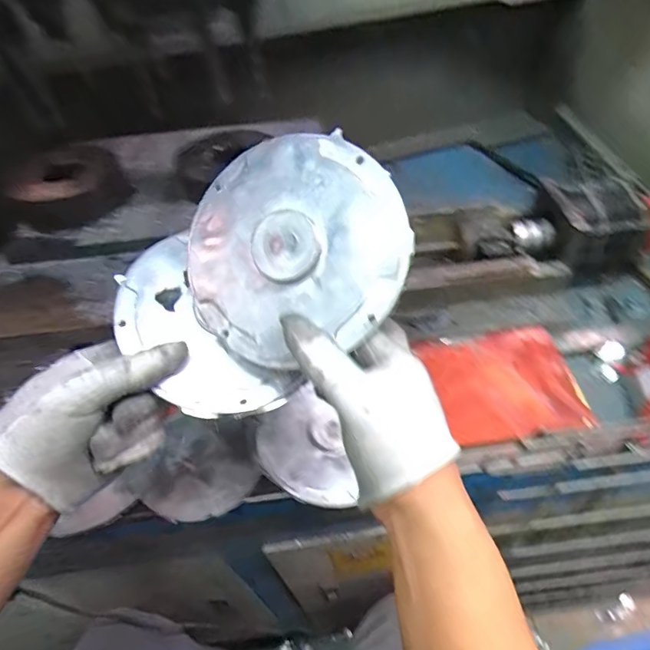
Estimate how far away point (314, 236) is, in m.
0.264
